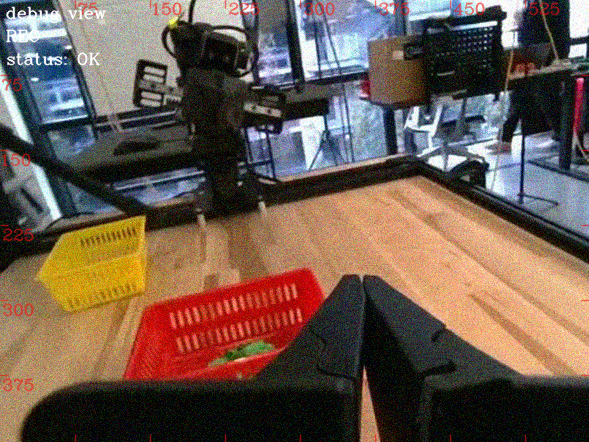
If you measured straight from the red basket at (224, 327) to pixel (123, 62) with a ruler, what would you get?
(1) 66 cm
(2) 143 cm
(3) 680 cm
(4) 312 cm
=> (4) 312 cm
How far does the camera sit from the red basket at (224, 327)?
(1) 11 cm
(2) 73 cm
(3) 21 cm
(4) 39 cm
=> (4) 39 cm
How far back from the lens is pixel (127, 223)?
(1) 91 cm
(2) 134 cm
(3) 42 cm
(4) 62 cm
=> (4) 62 cm
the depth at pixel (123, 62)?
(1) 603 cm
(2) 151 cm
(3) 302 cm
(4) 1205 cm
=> (3) 302 cm
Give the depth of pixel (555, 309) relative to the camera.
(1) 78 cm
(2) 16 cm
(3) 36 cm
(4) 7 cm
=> (3) 36 cm
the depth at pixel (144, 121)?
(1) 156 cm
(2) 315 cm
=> (2) 315 cm
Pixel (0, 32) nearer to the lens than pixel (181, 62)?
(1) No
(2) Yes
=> (1) No
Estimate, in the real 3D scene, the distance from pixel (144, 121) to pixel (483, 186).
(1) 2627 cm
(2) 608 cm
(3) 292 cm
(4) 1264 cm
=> (3) 292 cm
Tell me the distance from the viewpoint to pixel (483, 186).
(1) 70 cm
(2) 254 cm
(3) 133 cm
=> (1) 70 cm
